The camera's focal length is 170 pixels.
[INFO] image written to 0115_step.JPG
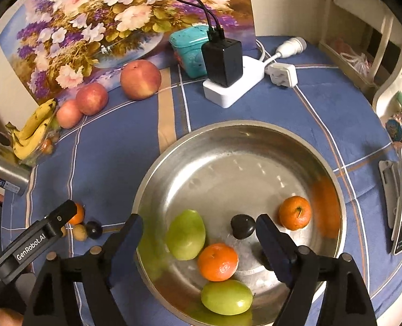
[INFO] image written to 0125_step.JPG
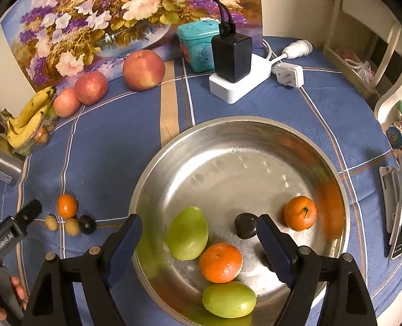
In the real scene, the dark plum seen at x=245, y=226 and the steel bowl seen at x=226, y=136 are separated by 100 millimetres, point to point.
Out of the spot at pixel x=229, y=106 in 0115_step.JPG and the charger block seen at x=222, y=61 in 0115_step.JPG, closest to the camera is the charger block seen at x=222, y=61 in 0115_step.JPG.
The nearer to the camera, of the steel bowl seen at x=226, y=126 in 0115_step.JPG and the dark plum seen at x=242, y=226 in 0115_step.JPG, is the dark plum.
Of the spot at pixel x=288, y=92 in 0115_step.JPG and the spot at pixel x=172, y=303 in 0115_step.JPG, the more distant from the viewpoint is the spot at pixel x=288, y=92 in 0115_step.JPG.
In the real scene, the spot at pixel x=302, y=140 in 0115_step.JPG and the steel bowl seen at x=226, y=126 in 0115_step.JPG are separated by 92 millimetres, point to point.
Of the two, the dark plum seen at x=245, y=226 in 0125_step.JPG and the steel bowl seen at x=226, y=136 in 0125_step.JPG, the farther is the steel bowl.
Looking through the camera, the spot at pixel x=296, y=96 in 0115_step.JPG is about 233 millimetres away.
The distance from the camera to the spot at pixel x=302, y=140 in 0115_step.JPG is 166 millimetres.
